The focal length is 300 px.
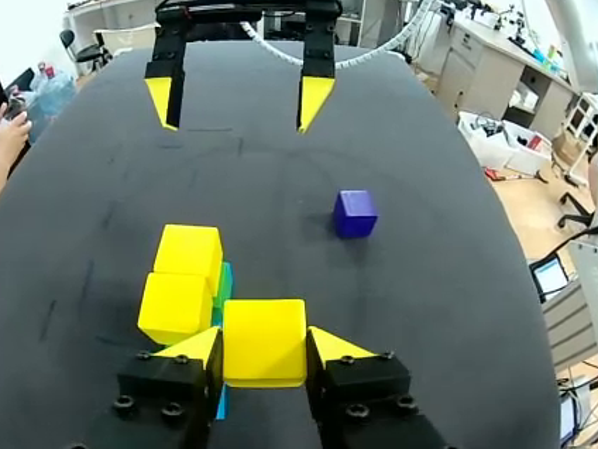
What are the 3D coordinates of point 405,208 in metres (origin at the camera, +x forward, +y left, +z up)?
(0.304, -0.114, 0.017)

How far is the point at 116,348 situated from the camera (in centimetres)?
18.4

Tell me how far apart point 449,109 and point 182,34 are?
6.729ft

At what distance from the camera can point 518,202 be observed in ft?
4.895

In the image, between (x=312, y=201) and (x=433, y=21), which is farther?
(x=433, y=21)

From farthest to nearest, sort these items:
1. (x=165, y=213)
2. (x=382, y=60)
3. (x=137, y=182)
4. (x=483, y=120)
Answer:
(x=483, y=120)
(x=382, y=60)
(x=137, y=182)
(x=165, y=213)

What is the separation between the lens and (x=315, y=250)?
261 millimetres

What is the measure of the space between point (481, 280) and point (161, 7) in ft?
1.226

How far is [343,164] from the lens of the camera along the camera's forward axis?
0.335m

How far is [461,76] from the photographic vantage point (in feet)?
5.091

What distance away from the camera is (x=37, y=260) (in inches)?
8.32

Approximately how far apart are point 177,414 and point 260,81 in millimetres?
482

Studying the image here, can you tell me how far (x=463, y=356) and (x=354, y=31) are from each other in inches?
111.43

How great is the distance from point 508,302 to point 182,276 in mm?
301

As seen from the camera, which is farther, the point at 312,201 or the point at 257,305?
the point at 312,201

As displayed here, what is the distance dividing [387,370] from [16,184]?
45.9cm

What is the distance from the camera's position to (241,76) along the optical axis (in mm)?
451

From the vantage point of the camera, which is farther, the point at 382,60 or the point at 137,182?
the point at 382,60

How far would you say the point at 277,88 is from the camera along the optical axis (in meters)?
0.433

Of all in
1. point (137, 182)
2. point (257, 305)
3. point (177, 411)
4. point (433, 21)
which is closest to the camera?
point (177, 411)

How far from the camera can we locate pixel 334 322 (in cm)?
22.3

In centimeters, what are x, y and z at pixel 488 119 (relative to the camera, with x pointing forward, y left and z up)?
(162.4, -130.8, 68.8)

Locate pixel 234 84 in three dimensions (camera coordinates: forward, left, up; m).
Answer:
(0.433, 0.099, 0.227)
